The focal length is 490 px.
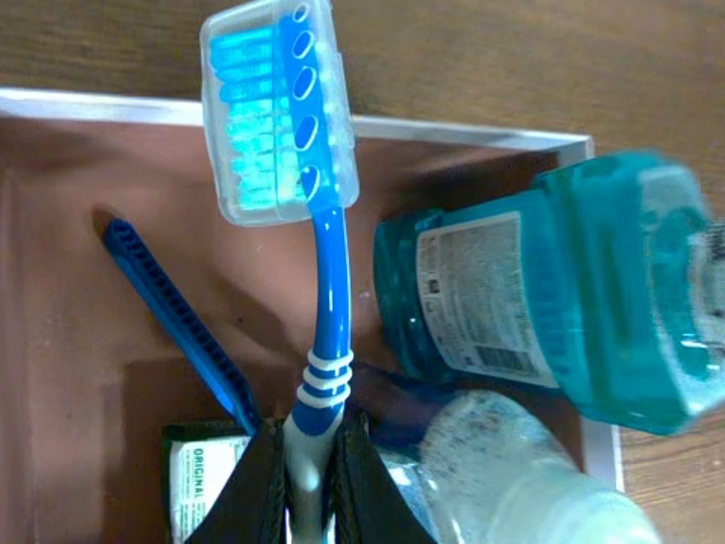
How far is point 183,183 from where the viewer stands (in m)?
0.194

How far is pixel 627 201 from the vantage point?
13.3 cm

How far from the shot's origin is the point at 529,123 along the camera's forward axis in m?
0.300

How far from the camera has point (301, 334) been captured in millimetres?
223

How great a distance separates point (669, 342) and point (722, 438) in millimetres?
313

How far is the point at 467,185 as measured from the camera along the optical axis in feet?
0.713

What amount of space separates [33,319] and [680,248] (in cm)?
20.7

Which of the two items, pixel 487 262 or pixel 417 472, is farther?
pixel 487 262

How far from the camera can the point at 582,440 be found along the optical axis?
18.6 centimetres

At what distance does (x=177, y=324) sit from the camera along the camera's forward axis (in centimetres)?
18.4

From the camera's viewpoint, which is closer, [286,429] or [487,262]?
[286,429]

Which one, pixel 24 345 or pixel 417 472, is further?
pixel 24 345

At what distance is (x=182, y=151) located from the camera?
0.148m

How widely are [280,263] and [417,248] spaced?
0.201 ft

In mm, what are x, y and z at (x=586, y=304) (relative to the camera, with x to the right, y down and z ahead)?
(62, 9, 143)

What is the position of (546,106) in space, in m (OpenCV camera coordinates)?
(0.110, -0.100, 0.307)

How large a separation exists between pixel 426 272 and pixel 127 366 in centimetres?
12.6

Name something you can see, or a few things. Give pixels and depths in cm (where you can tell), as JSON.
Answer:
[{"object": "clear bottle", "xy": [496, 469]}, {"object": "blue toothbrush", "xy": [322, 287]}, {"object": "teal mouthwash bottle", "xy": [511, 304], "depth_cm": 16.2}, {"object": "dark blue ridged strip", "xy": [171, 324], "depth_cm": 18.5}]
